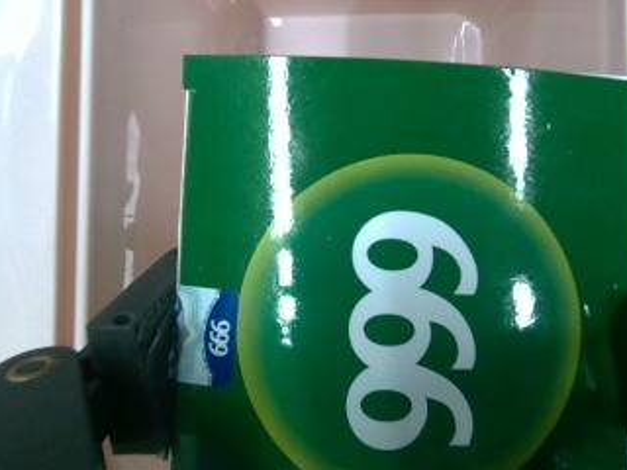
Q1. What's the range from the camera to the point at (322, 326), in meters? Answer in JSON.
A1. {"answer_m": 0.072}

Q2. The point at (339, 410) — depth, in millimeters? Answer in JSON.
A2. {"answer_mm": 72}

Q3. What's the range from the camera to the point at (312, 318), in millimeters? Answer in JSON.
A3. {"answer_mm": 72}

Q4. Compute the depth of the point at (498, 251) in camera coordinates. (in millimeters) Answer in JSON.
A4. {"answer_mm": 69}

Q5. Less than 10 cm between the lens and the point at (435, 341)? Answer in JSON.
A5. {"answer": true}

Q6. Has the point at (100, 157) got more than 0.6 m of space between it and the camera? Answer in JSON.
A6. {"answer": false}

